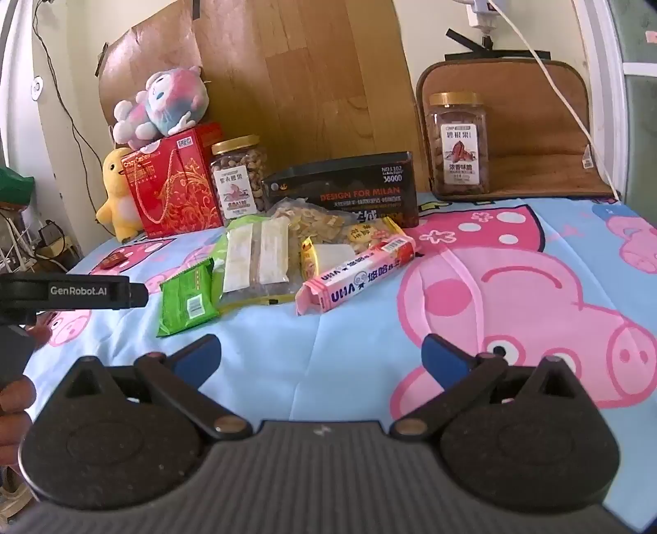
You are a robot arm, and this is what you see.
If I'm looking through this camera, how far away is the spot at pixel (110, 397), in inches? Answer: approx. 2.2 in
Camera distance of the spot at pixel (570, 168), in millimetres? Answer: approx. 427 mm
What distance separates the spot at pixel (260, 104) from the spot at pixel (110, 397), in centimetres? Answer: approx. 60.8 cm
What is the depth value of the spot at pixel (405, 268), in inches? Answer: approx. 11.1 in
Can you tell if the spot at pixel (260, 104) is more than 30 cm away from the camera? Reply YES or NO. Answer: YES
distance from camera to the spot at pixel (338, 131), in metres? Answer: approx. 0.548 m
